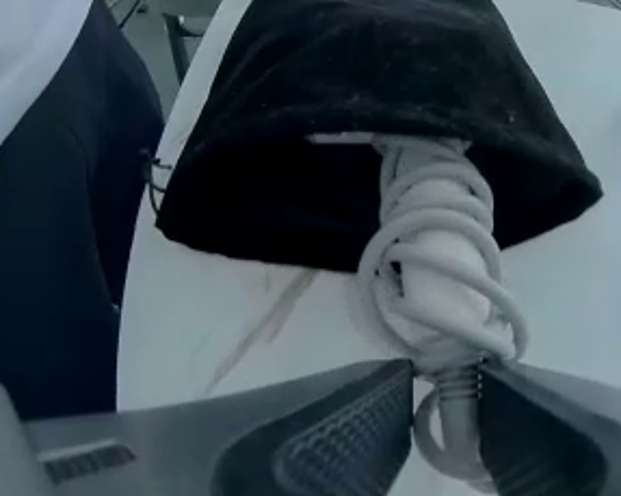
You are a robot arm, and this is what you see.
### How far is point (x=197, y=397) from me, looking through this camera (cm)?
15.5 cm.

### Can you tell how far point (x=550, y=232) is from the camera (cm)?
15.4 cm.

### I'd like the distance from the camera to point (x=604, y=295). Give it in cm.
13.1 cm.

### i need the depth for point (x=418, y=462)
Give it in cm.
13.2 cm.

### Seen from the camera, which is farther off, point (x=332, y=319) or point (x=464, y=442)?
Point (x=332, y=319).

